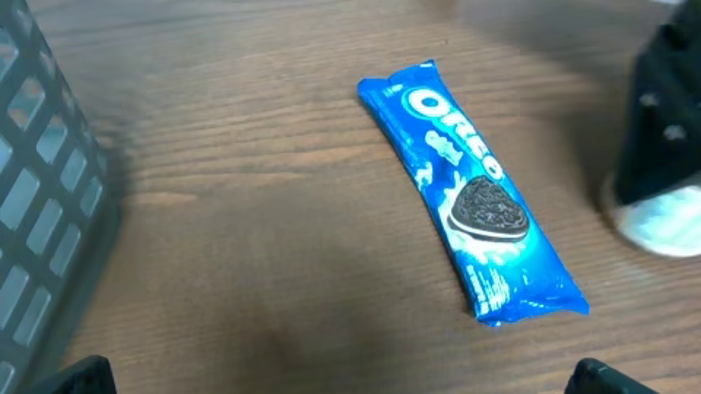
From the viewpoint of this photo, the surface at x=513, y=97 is 14 inches away.
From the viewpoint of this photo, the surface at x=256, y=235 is 12 inches away.
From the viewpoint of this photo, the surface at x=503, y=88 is 14 inches away.
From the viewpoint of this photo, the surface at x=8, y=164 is 7 inches away.
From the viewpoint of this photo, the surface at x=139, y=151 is 13 inches away.
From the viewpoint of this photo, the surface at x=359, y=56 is 15 inches away.
